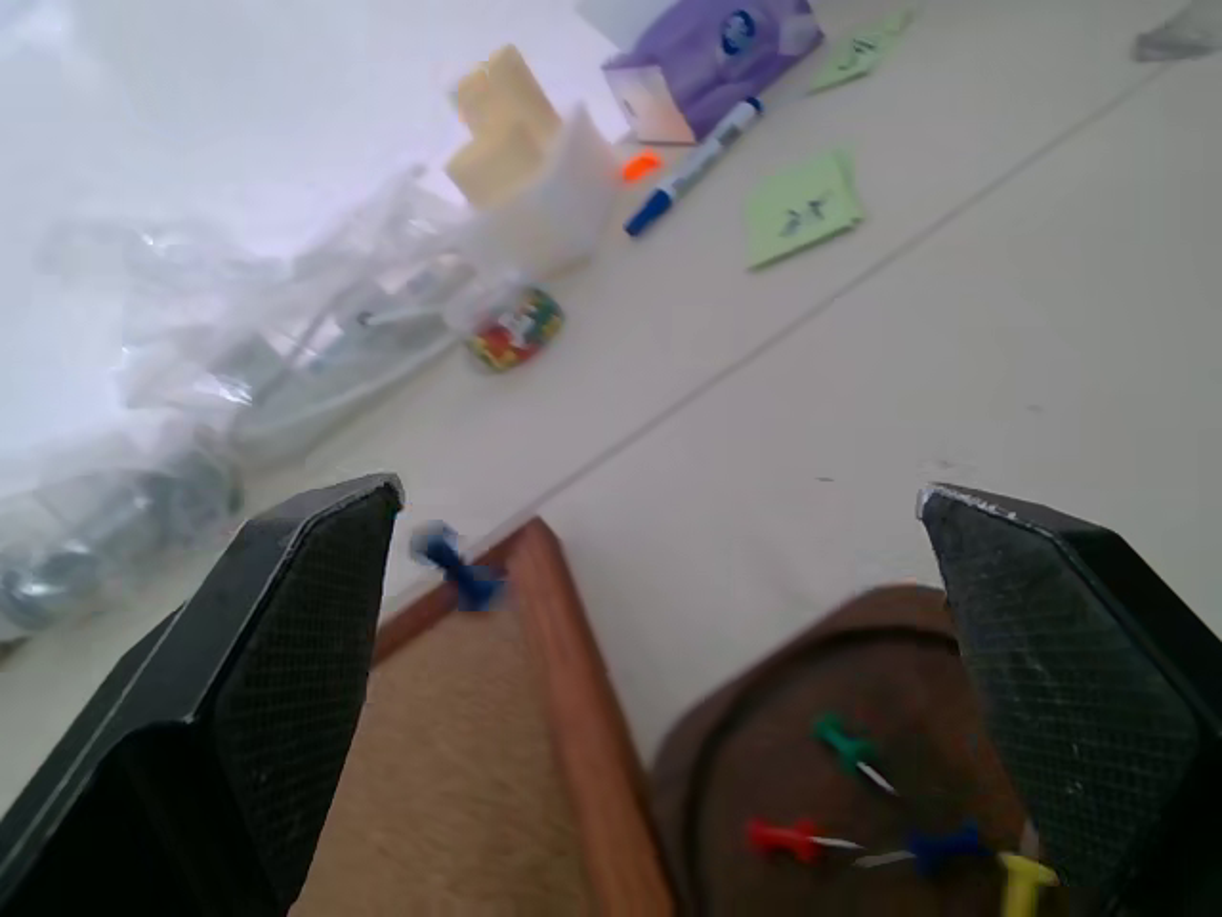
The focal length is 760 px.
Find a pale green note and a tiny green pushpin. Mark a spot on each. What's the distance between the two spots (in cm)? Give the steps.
Pale green note: pixel (804, 205), depth: about 36.0 cm
Tiny green pushpin: pixel (850, 749), depth: about 16.2 cm
Difference across the image: about 19.0 cm
Depth difference = 36.0 - 16.2 = 19.8 cm
Distance = sqrt(difference across the image^2 + depth difference^2) = sqrt(19.0^2 + 19.8^2) = 27.4 cm
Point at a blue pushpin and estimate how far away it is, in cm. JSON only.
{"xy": [478, 583], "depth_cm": 27.9}
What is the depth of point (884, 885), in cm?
14.1
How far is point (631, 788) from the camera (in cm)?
18.2
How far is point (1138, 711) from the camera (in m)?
0.061
